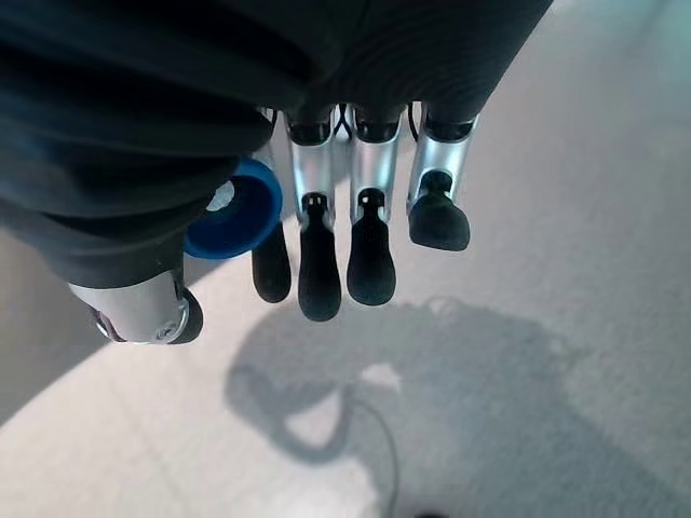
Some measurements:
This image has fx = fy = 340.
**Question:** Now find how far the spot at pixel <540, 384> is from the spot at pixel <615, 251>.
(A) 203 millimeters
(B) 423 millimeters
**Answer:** (A) 203 millimeters

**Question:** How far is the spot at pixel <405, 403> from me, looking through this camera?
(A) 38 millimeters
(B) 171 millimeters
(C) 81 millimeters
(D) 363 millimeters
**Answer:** (D) 363 millimeters

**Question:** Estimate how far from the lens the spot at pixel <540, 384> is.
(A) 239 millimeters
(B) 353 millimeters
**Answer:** (B) 353 millimeters

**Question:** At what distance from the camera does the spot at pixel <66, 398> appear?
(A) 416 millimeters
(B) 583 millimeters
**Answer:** (A) 416 millimeters

